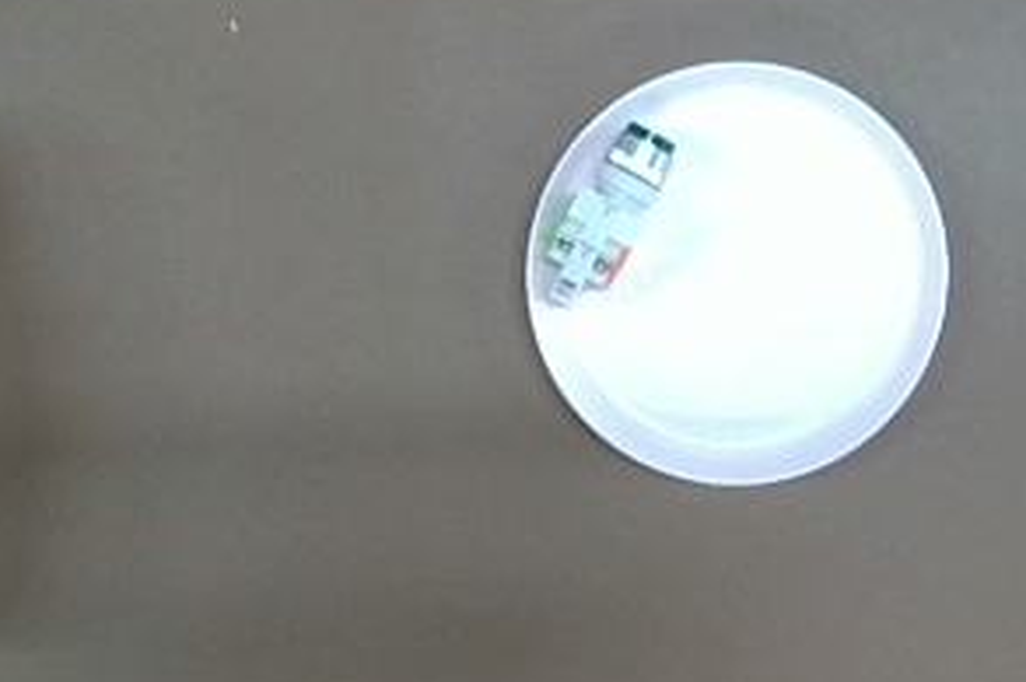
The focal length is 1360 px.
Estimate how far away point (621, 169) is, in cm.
57.7
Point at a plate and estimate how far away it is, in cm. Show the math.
Position in the image: (765, 327)
Endpoints: (527, 274), (947, 274)
Size in pixels = 947 - 527 = 420 px
Actual size ≈ 18.6 cm
Distance from the camera = focal length · actual size / size in pixels = 1360 · 18.6 / 420 = 60.2 cm
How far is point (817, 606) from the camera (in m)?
0.634
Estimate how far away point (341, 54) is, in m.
0.604
